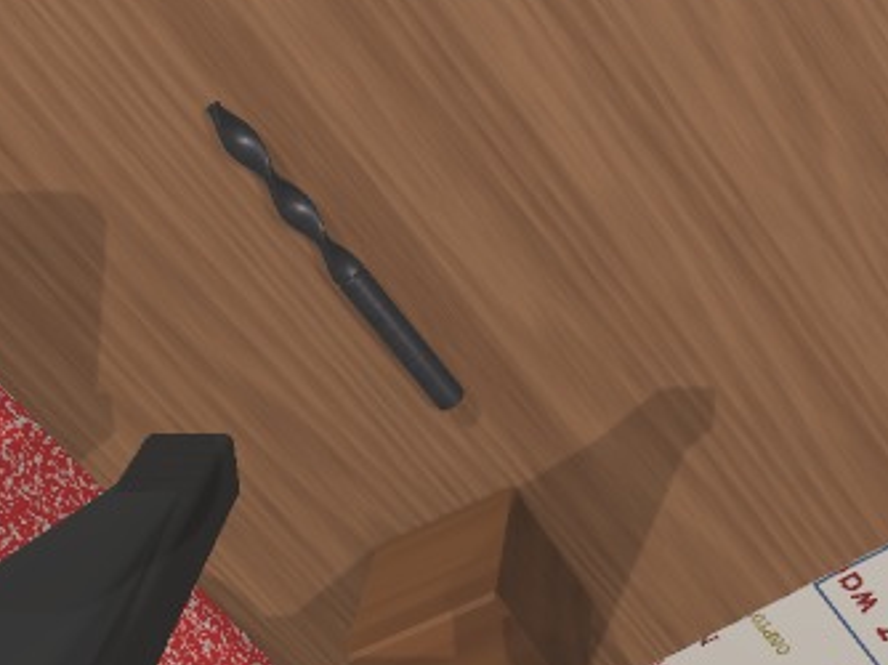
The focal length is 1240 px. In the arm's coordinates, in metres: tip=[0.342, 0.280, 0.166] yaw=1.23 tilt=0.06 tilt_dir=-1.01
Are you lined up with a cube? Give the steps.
Cube: pixel (471, 605)
Going straight down, the gripper lands at: (646, 189)
Offset right in the picture ≈ -0.028 m
Offset up in the picture ≈ -0.060 m
Picture right, in the arm's axes = (cos(yaw), sin(yaw)) = (cos(1.23), sin(1.23)) = (0.334, 0.942)
Picture up, in the arm's axes = (-sin(yaw), cos(yaw)) = (-0.942, 0.334)
Move = offset right × picture right + offset up × picture up = -0.028 × (0.334, 0.942) + (-0.060) × (-0.942, 0.334) = (0.047, -0.046) m
Target = tip + move = (0.342, 0.280) + (0.047, -0.046) = (0.389, 0.234) m
Length of the move = √(0.047² + (-0.046)²) = 0.066 m
Lined up (within 0.02 m)? 0.066 ≥ 0.02, so no
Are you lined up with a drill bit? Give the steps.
Drill bit: pixel (341, 264)
Going straight down, the gripper lands at: (646, 189)
Offset right in the picture ≈ -0.050 m
Offset up in the picture ≈ -0.012 m
Picture right, in the arm's axes = (cos(yaw), sin(yaw)) = (cos(1.23), sin(1.23)) = (0.334, 0.942)
Picture up, in the arm's axes = (-sin(yaw), cos(yaw)) = (-0.942, 0.334)
Move = offset right × picture right + offset up × picture up = -0.050 × (0.334, 0.942) + (-0.012) × (-0.942, 0.334) = (-0.005, -0.051) m
Target = tip + move = (0.342, 0.280) + (-0.005, -0.051) = (0.337, 0.229) m
Length of the move = √((-0.005)² + (-0.051)²) = 0.051 m
Lined up (within 0.02 m)? 0.051 ≥ 0.02, so no
